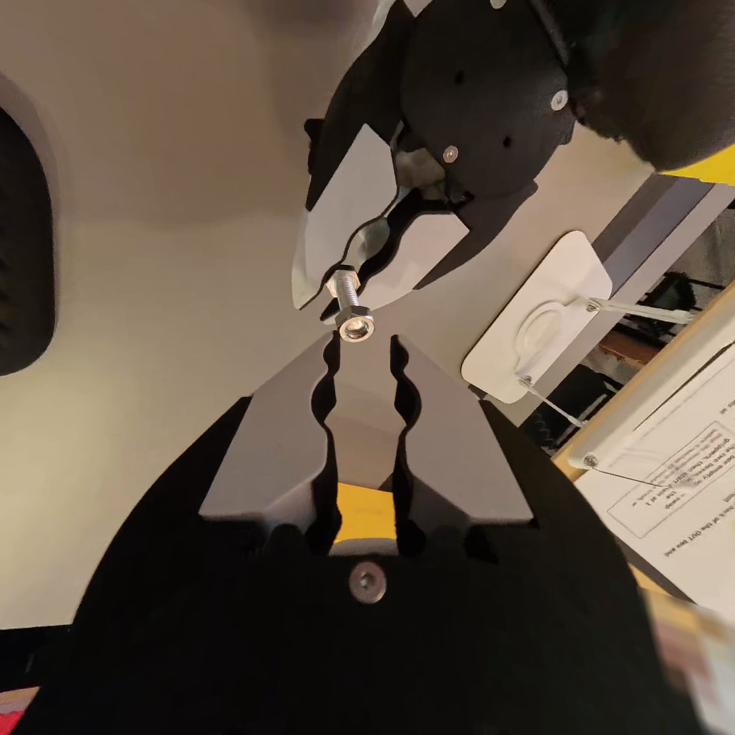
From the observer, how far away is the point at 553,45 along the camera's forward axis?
108 millimetres

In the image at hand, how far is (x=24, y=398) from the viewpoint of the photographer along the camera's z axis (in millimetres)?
252

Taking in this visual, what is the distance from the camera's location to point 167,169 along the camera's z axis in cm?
21.6

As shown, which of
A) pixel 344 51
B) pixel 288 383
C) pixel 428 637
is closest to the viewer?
pixel 428 637

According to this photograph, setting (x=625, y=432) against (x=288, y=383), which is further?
(x=625, y=432)

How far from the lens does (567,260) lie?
1.291 ft

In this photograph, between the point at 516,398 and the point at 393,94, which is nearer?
the point at 393,94

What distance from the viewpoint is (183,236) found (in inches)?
9.36

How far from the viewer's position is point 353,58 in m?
0.222

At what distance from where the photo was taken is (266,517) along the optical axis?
0.206 ft

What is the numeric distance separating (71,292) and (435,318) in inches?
12.97

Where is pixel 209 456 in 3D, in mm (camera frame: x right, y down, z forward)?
(-38, 22, 75)

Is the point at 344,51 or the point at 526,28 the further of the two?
the point at 344,51

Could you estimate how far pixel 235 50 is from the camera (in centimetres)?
19.9

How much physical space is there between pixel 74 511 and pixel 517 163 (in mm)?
473

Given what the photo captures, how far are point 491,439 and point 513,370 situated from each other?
0.427 m

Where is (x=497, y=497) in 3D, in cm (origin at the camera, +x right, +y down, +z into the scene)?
(2.8, 2.8, 6.7)

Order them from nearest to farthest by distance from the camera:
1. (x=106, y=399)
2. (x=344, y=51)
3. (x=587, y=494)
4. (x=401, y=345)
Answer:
(x=401, y=345)
(x=344, y=51)
(x=106, y=399)
(x=587, y=494)

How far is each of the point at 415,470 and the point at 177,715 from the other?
52mm

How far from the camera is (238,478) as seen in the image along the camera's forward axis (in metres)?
0.070

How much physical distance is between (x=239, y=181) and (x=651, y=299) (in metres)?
2.405

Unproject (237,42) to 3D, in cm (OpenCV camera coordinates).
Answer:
(-8.2, -20.5, 19.8)

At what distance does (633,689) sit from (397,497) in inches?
1.82
